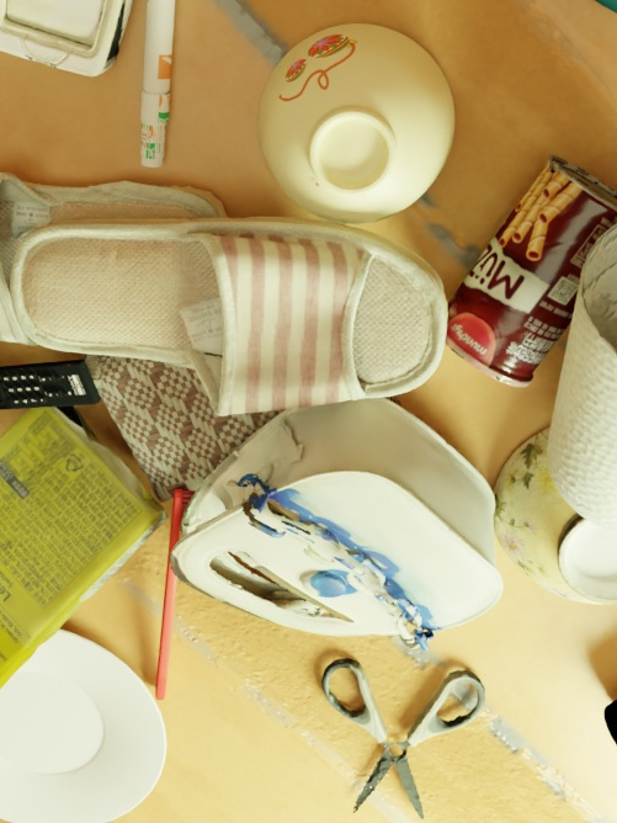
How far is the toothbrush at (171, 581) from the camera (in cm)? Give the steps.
Edge pixels: (183, 487), (155, 698)
Actual span parallel to the image plane ≈ 15.4 cm
Span in pixels = √((183 - 155)² + (698 - 487)²) = 213 px
Focal length ≈ 1130 px
Depth = focal length · actual span / span in pixels = 1130 · 15.4 / 213 = 81.7 cm
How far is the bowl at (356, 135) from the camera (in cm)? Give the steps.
Edge pixels: (356, 23), (356, 223)
Actual span parallel to the image plane ≈ 11.5 cm
Span in pixels = 223 - 23 = 200 px
Depth = focal length · actual span / span in pixels = 1130 · 11.5 / 200 = 65.0 cm
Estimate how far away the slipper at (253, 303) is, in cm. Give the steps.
Edge pixels: (14, 314), (446, 314)
Actual span parallel to the image plane ≈ 25.3 cm
Span in pixels = 446 - 14 = 432 px
Depth = focal length · actual span / span in pixels = 1130 · 25.3 / 432 = 66.2 cm
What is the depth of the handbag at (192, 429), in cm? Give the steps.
Edge pixels: (86, 357), (200, 485)
Actual span parallel to the image plane ≈ 11.2 cm
Span in pixels = √((200 - 86)² + (485 - 357)²) = 171 px
Depth = focal length · actual span / span in pixels = 1130 · 11.2 / 171 = 74.0 cm
